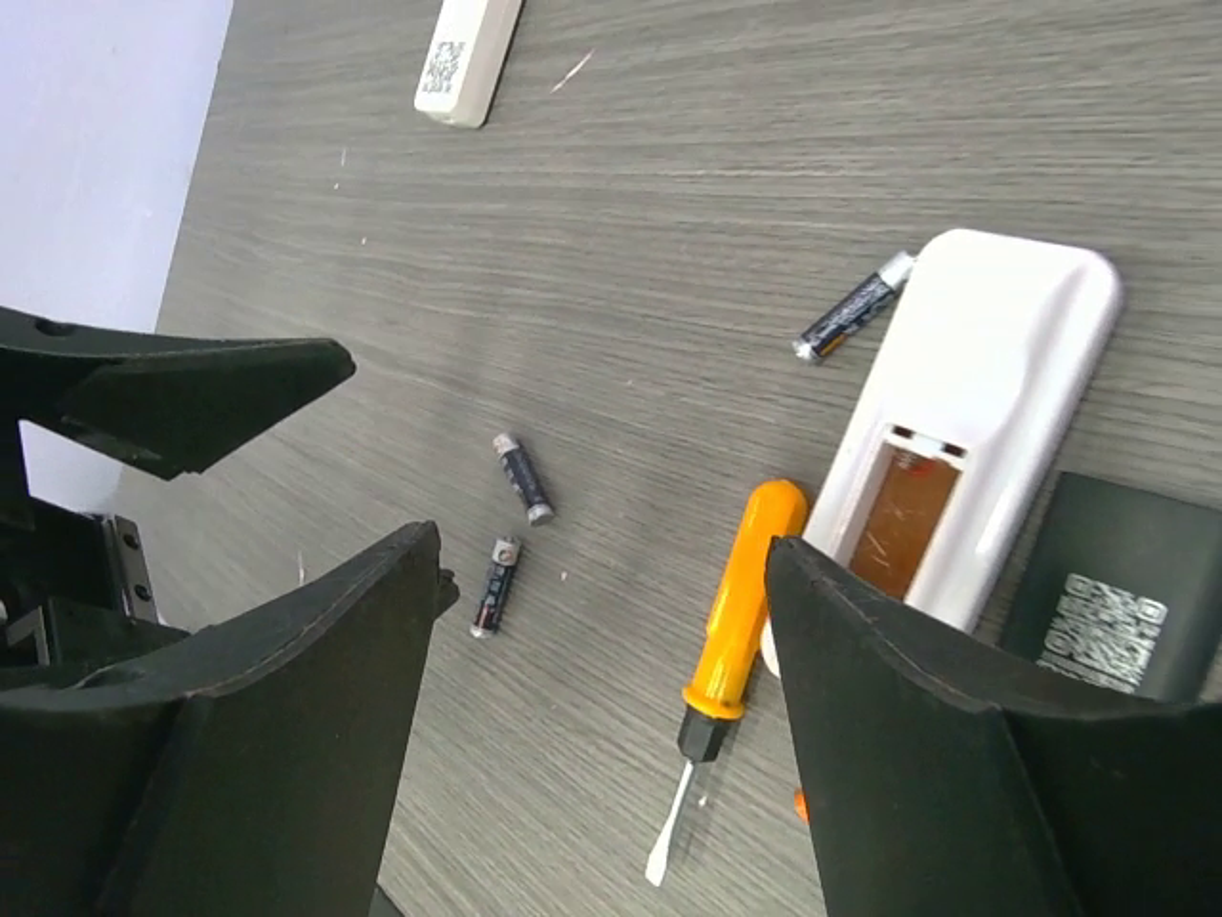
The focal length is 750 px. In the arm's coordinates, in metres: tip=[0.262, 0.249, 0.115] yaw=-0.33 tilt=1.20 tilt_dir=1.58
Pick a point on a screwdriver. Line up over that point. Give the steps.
Screwdriver: pixel (778, 507)
Where the gripper would land: (818, 570)
Gap right in the picture ≈ -0.005 m
Gap up in the picture ≈ 0.018 m
Picture right, in the arm's axes = (cos(yaw), sin(yaw)) = (cos(-0.33), sin(-0.33)) = (0.946, -0.324)
Picture up, in the arm's axes = (-sin(yaw), cos(yaw)) = (0.324, 0.946)
Move = gap right · picture right + gap up · picture up = -0.005 · (0.946, -0.324) + 0.018 · (0.324, 0.946) = (0.001, 0.019) m
Target = tip + move = (0.262, 0.249) + (0.001, 0.019) = (0.263, 0.268) m
Length of the move = √(0.001² + 0.019²) = 0.019 m
Lined up already (within 0.02 m)? 0.019 < 0.02, so yes
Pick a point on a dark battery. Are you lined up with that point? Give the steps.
Dark battery: pixel (506, 553)
Where the gripper would land: (818, 570)
Gap right in the picture ≈ -0.127 m
Gap up in the picture ≈ 0.010 m
Picture right, in the arm's axes = (cos(yaw), sin(yaw)) = (cos(-0.33), sin(-0.33)) = (0.946, -0.324)
Picture up, in the arm's axes = (-sin(yaw), cos(yaw)) = (0.324, 0.946)
Move = gap right · picture right + gap up · picture up = -0.127 · (0.946, -0.324) + 0.010 · (0.324, 0.946) = (-0.117, 0.051) m
Target = tip + move = (0.262, 0.249) + (-0.117, 0.051) = (0.145, 0.300) m
Length of the move = √((-0.117)² + 0.051²) = 0.128 m
Lined up (within 0.02 m)? 0.128 ≥ 0.02, so no
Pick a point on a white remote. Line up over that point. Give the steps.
White remote: pixel (472, 33)
Where the gripper would land: (818, 570)
Gap right in the picture ≈ -0.138 m
Gap up in the picture ≈ 0.243 m
Picture right, in the arm's axes = (cos(yaw), sin(yaw)) = (cos(-0.33), sin(-0.33)) = (0.946, -0.324)
Picture up, in the arm's axes = (-sin(yaw), cos(yaw)) = (0.324, 0.946)
Move = gap right · picture right + gap up · picture up = -0.138 · (0.946, -0.324) + 0.243 · (0.324, 0.946) = (-0.052, 0.275) m
Target = tip + move = (0.262, 0.249) + (-0.052, 0.275) = (0.210, 0.524) m
Length of the move = √((-0.052)² + 0.275²) = 0.280 m
Lined up already (within 0.02 m)? 0.280 ≥ 0.02, so no
